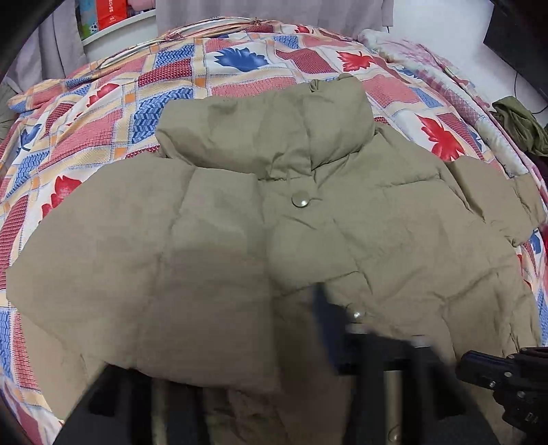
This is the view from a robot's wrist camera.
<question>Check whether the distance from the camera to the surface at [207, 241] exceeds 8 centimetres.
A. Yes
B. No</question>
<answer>A. Yes</answer>
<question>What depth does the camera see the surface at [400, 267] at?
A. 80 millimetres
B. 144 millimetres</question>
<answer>B. 144 millimetres</answer>
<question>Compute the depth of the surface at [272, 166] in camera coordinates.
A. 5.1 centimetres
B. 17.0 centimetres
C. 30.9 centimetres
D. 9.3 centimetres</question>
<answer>B. 17.0 centimetres</answer>
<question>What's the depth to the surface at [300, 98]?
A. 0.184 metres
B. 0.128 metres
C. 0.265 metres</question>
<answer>A. 0.184 metres</answer>
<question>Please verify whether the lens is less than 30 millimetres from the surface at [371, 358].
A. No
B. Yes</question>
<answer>A. No</answer>
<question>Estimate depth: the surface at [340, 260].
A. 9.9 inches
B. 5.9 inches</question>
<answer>B. 5.9 inches</answer>
